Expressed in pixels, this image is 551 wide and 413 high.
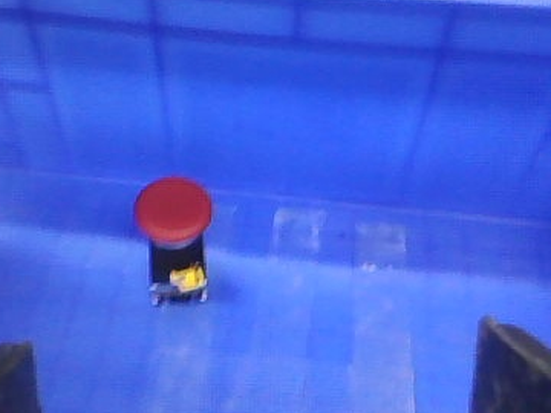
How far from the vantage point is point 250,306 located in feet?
1.372

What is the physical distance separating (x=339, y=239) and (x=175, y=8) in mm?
170

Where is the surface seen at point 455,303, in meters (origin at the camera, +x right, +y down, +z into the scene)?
(0.099, 0.054, 0.425)

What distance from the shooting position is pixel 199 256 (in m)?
0.387

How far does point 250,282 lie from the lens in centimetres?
42.7

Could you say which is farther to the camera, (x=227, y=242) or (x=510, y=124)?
(x=227, y=242)

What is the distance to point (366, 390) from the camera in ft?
1.291

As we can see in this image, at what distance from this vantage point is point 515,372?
0.333 ft

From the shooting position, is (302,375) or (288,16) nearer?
(288,16)

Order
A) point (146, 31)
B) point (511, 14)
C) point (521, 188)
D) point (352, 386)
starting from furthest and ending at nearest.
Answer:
point (521, 188)
point (352, 386)
point (146, 31)
point (511, 14)

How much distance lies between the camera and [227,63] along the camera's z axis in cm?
37.7

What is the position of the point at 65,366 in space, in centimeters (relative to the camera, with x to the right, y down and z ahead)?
(-11.0, 8.4, 39.3)

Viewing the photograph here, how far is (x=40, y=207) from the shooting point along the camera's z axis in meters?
0.450

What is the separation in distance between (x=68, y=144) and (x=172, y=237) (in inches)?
4.77

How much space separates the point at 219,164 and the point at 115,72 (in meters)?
0.085

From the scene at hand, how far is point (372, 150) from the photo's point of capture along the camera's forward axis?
0.419m

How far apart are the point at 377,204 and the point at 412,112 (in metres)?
0.080

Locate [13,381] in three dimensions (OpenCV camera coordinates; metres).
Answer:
(-0.036, 0.024, 0.103)

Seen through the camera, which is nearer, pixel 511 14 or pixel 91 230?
pixel 511 14

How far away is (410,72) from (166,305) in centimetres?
18.0

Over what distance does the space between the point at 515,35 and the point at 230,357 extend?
213 millimetres

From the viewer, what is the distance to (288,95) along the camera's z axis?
0.391 metres

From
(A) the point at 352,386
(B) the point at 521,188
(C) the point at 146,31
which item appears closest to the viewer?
(C) the point at 146,31
